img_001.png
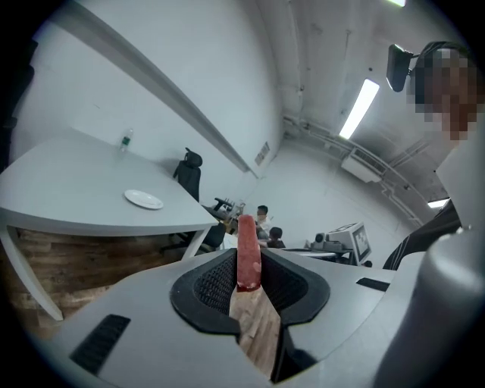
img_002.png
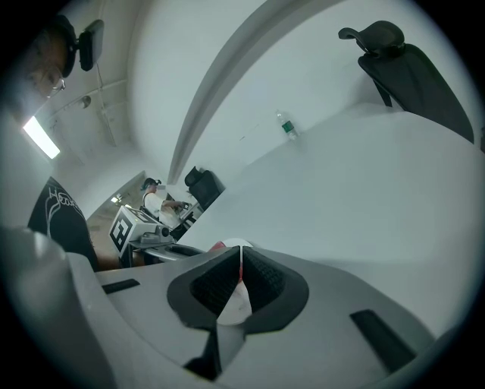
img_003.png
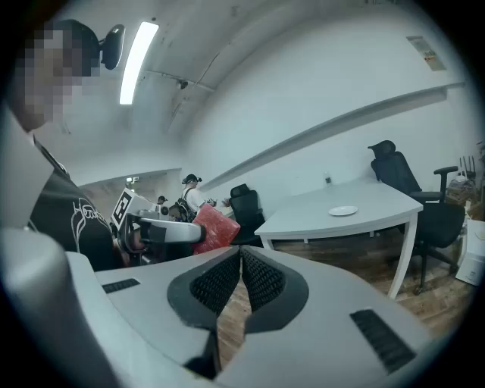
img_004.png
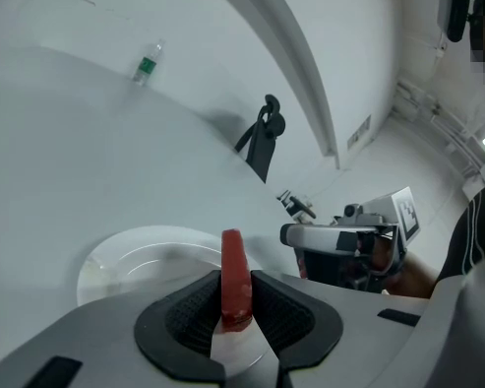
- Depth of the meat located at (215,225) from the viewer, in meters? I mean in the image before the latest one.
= 0.13
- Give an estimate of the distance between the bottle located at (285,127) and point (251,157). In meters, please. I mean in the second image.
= 0.43
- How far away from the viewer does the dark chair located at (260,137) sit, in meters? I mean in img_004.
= 0.68
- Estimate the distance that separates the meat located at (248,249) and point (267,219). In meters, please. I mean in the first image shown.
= 2.50
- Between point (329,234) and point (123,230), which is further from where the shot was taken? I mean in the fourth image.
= point (329,234)
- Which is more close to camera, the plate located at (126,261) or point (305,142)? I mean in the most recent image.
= plate located at (126,261)
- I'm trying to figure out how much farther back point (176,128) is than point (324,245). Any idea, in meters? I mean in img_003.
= 1.24
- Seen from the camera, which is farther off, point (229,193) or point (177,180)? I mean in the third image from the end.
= point (177,180)
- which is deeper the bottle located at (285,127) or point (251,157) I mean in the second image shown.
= point (251,157)
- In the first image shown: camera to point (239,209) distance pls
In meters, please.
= 2.72
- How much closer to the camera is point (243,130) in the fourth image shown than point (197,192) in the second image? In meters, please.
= 0.54
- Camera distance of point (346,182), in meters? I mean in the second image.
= 0.15
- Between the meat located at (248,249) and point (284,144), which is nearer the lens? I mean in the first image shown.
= meat located at (248,249)
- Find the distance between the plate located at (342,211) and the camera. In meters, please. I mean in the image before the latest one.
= 0.55
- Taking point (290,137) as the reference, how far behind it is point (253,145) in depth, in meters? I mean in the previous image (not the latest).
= 0.34
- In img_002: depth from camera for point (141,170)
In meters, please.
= 2.19
